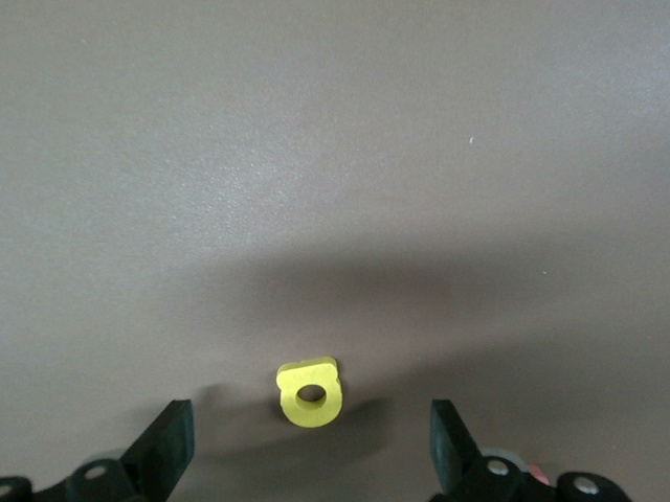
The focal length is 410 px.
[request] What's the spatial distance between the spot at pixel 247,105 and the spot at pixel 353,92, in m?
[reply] 0.041 meters
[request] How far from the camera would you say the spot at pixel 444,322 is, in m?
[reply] 0.165 meters
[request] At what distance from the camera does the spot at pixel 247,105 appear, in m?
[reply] 0.156 meters
